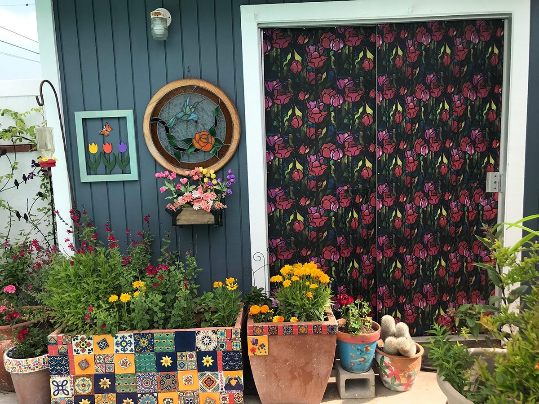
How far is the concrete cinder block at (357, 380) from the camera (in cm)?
230.3
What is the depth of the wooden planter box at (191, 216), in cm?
250.0
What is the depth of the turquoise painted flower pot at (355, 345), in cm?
229.7
